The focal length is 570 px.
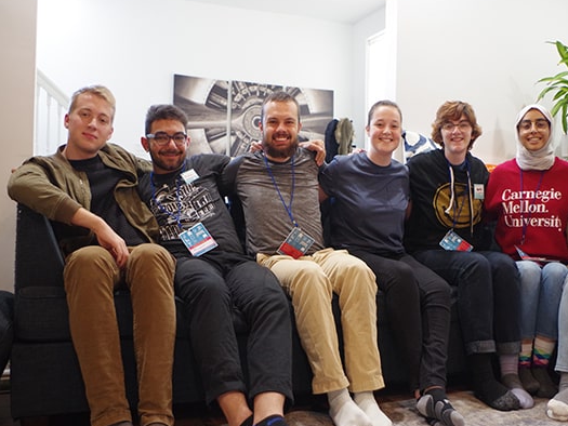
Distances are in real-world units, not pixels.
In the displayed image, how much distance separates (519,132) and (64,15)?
4757 millimetres

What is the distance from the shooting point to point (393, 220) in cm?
235

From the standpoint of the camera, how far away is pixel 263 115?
2363mm

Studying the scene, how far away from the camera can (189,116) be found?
585 cm

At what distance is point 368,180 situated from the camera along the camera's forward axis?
7.85ft

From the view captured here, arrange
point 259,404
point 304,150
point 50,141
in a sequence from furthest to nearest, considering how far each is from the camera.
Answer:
1. point 50,141
2. point 304,150
3. point 259,404

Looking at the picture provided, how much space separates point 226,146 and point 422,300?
4.25m

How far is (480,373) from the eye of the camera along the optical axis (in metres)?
2.04

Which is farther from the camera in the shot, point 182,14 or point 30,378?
point 182,14

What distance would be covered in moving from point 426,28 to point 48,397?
2.81 metres

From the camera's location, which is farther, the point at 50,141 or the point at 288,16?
the point at 288,16

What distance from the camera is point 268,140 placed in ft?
7.55

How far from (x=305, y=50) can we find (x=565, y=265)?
4742 mm

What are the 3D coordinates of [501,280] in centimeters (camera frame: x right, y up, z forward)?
(83, -26, 211)

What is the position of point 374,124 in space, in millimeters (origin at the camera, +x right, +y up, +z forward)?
(387, 375, 2386)

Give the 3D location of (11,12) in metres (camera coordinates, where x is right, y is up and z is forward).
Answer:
(-1.15, 0.85, 2.48)

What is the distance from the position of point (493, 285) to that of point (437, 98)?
1.58 m

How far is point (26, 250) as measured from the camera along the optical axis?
1.78m

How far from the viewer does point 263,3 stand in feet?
20.0

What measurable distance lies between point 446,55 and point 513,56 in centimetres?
50

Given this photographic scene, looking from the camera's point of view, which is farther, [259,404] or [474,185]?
[474,185]

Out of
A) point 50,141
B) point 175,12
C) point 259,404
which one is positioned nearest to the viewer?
point 259,404

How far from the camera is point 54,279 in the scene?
5.84 feet
